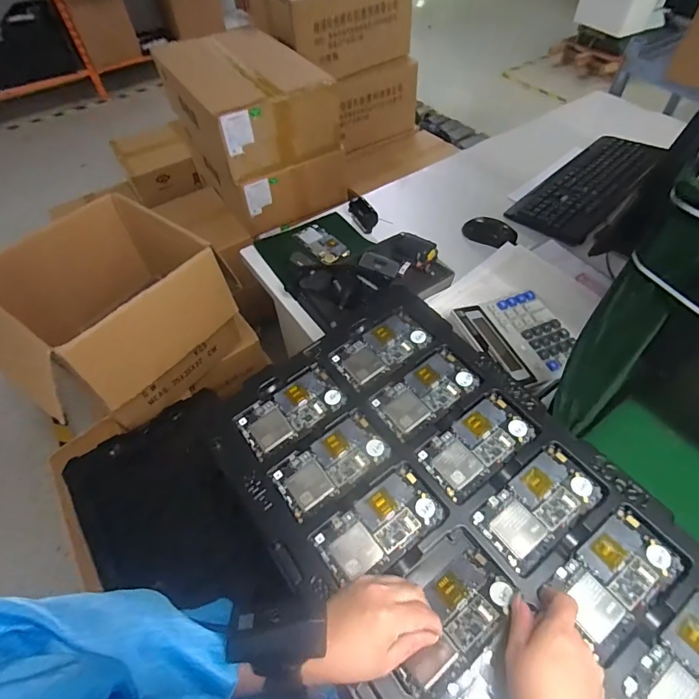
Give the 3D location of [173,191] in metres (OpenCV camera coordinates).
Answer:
(-0.699, -0.625, 1.655)

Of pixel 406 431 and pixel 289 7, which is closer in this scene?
pixel 406 431

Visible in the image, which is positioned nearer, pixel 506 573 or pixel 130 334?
pixel 506 573

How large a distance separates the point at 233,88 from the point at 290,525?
1.252m

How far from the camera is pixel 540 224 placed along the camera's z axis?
86.9 cm

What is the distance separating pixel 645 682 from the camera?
1.120 ft

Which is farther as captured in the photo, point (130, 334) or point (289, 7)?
point (289, 7)

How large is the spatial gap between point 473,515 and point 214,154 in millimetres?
1290

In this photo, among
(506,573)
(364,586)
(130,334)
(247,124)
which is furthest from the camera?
(247,124)

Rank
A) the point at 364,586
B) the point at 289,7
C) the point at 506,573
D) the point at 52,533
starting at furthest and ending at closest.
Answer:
1. the point at 289,7
2. the point at 52,533
3. the point at 506,573
4. the point at 364,586

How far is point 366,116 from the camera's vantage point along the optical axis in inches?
64.76

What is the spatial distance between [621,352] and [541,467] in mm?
142

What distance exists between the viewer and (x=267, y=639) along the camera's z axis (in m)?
0.295

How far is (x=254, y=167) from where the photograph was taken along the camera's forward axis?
1.142m

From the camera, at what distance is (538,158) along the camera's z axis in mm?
1024

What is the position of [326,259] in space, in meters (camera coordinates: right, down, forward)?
(-0.045, -0.181, 0.839)

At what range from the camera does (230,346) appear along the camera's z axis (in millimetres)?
1066

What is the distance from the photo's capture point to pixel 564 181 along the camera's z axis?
921mm

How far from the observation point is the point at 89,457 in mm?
878

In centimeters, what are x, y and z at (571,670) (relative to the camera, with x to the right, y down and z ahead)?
(16.0, 23.1, 30.1)

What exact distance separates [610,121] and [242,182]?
1018 mm

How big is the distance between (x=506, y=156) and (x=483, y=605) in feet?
3.299

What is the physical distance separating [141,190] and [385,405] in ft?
5.056
